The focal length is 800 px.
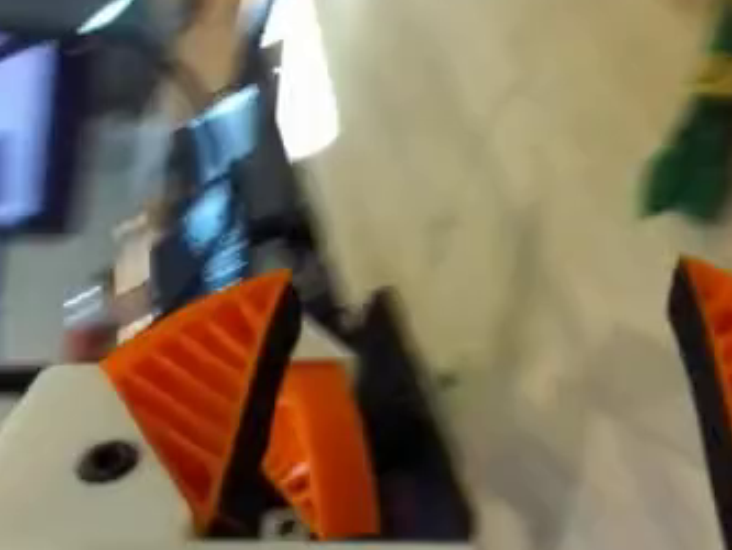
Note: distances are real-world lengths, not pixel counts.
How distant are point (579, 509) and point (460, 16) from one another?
1.035 ft

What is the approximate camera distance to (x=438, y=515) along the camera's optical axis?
0.500 metres

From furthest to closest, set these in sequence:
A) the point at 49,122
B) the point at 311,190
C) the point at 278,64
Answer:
the point at 49,122, the point at 278,64, the point at 311,190

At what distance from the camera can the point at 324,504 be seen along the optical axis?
243 millimetres

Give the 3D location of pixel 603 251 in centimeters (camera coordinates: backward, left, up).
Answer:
(-37.9, -11.5, 1.1)

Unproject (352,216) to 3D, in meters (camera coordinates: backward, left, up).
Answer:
(-0.679, 0.010, 0.049)

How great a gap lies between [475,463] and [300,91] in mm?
474

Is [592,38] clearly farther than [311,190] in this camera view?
No

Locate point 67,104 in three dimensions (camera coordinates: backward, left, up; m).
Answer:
(-1.850, 0.653, 0.378)

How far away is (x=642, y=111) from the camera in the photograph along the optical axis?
1.172ft

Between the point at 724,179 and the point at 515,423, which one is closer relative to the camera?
the point at 724,179

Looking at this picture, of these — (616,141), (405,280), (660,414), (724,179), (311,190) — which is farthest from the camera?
(311,190)

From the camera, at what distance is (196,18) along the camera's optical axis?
1725 millimetres

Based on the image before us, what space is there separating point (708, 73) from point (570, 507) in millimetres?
221

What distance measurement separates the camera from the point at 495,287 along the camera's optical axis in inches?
18.44

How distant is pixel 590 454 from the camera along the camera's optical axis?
1.258 feet

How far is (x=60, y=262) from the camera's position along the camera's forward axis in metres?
2.840

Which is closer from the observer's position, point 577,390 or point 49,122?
point 577,390

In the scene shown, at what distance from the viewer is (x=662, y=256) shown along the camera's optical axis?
1.123 ft

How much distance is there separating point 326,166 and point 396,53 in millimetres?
161

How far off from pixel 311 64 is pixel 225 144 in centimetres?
20.3

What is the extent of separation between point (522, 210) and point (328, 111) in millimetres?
343

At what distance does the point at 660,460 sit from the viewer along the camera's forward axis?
341mm
